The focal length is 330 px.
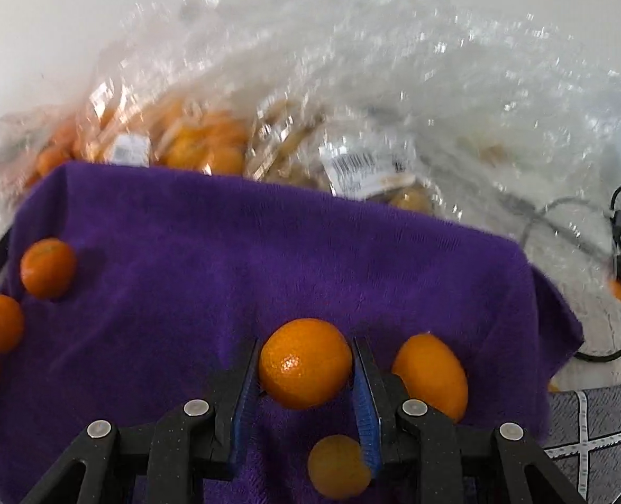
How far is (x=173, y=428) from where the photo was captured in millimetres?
65

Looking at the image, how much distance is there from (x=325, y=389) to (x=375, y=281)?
0.07 metres

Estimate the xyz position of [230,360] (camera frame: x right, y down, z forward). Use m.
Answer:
(-0.036, 0.049, 0.138)

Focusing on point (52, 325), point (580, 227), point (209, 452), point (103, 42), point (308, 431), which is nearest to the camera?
point (209, 452)

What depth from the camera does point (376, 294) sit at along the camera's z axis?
155 millimetres

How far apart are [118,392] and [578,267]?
279 mm

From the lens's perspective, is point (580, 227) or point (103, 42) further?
point (103, 42)

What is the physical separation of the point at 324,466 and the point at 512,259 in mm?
118

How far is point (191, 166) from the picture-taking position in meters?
0.20

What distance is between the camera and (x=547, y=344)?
0.12m

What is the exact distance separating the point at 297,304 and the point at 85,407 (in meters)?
0.12

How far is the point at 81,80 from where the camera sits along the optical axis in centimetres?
28.0

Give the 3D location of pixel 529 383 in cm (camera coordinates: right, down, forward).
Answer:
(8.3, 4.9, 9.6)

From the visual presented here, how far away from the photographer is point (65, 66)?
0.868 feet

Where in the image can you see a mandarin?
[306, 362]

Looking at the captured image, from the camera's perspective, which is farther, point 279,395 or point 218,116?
point 218,116

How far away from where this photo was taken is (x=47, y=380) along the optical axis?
0.419 ft

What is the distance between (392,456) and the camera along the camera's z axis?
0.06 meters
